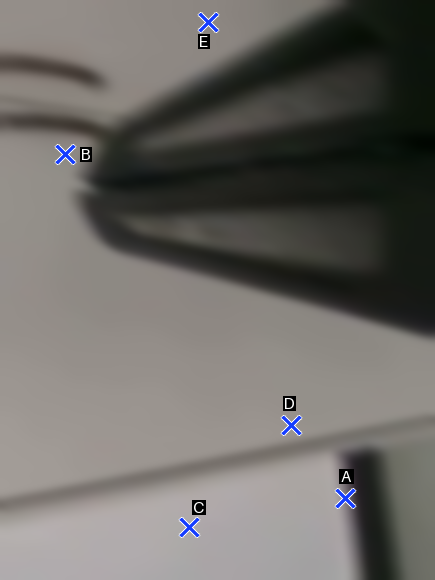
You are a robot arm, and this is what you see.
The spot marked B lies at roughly 53.6 centimetres from the camera.
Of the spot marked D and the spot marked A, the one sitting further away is the spot marked A.
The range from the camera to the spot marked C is 91.4 centimetres.
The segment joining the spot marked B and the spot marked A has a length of 69.5 centimetres.
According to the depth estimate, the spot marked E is 66.1 centimetres from the camera.
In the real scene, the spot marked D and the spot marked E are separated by 30.3 centimetres, point to point.
